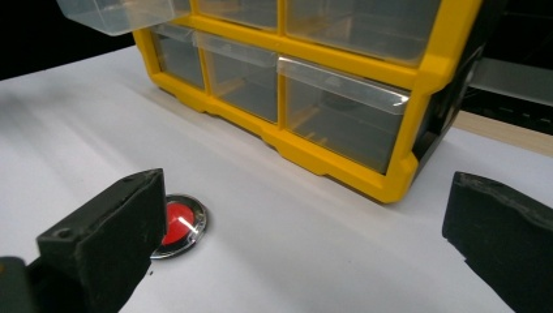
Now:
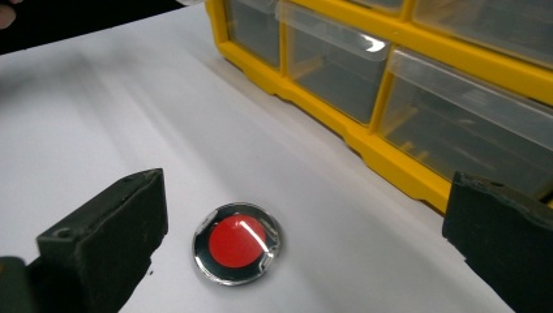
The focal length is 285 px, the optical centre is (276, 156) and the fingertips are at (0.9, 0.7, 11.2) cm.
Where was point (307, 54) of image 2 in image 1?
[228, 75]
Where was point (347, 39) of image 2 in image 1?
[248, 54]
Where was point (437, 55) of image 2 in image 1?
[306, 56]
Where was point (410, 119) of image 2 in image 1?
[313, 116]
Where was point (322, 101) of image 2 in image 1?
[242, 110]
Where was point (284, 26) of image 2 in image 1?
[202, 51]
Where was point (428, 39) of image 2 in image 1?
[298, 46]
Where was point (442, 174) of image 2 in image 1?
[339, 152]
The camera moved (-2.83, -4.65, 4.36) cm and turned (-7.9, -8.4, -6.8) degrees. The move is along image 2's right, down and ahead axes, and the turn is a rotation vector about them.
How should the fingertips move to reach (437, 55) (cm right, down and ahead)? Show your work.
Match in image 1: (306, 56)
Lens distortion: small
Without the rotation = (306, 56) rotated by (7.9, 8.4, 6.8) degrees = (368, 13)
Disparity in x = 368 - 437 = -69 px
Pixels from centre = 368 - 276 = 92 px
Depth = (focal length * move right - pixels from centre * move ahead) / disparity = (285 * (-2.83) - 92 * 4.36) / (-69) = (-806.55 - 401.12) / (-69) = -1207.67 / (-69) = 17.5 cm
Right of the camera ~ 10.0 cm
Down from the camera ~ -6.3 cm
Offset = (right, down, depth) - fingertips = (10.0, -6.3, 17.5) - (0.9, 0.7, 11.2) = (9.1, -7.0, 6.3) cm
Between the fingers? no
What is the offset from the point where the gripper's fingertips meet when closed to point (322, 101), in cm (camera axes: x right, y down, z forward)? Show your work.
Match in image 1: (242, 110)
Lens distortion: small
Without the rotation = (242, 110) rotated by (7.9, 8.4, 6.8) degrees = (292, 68)
Disparity in y = 68 - 101 = -33 px
Pixels from centre = 68 - 156 = -88 px
Depth = (focal length * move down - pixels from centre * move ahead) / disparity = (285 * (-4.65) - (-88) * 4.36) / (-33) = (-1325.25 - (-383.68)) / (-33) = -941.57 / (-33) = 28.5 cm
Right of the camera = (x - centre x) * depth / focal length = (322 - 276) * 28.5 / 285 = 4.6 cm
Down from the camera = (y - centre y) * depth / focal length = (101 - 156) * 28.5 / 285 = -5.5 cm
Offset = (right, down, depth) - fingertips = (4.6, -5.5, 28.5) - (0.9, 0.7, 11.2) = (3.7, -6.2, 17.3) cm
Between the fingers? no
